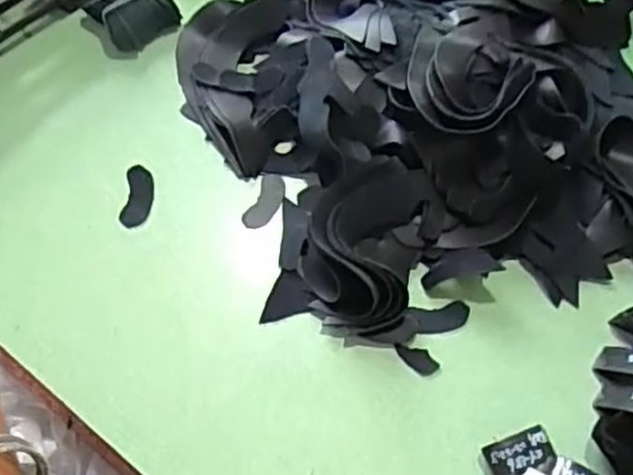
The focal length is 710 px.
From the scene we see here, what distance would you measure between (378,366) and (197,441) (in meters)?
0.20

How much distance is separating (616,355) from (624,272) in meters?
0.11

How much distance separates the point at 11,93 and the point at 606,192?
67.8 cm

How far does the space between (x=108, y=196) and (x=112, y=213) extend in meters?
0.02

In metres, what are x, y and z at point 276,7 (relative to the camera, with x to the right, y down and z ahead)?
(-0.050, -0.274, 0.869)

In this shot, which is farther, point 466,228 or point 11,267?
point 466,228

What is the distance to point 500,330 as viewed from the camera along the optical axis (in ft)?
2.53

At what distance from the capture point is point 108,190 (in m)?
0.75

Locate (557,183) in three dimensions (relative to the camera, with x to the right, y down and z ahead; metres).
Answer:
(0.268, -0.059, 0.815)

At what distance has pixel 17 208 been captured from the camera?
72.8cm

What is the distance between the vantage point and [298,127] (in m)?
0.81

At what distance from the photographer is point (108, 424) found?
65.0cm

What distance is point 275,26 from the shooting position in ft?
2.78

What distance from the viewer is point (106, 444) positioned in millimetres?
644

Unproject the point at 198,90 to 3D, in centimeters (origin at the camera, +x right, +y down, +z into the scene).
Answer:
(-13.6, -16.7, 81.5)

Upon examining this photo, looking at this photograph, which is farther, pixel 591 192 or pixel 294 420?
pixel 591 192

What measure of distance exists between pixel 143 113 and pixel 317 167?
8.02 inches

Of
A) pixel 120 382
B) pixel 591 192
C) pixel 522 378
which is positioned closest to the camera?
pixel 120 382

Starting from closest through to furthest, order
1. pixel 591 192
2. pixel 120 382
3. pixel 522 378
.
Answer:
pixel 120 382, pixel 522 378, pixel 591 192

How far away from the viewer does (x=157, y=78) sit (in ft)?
2.65

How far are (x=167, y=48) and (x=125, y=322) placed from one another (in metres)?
0.32

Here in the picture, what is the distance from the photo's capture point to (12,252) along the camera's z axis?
2.304 feet

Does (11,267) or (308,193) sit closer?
(11,267)
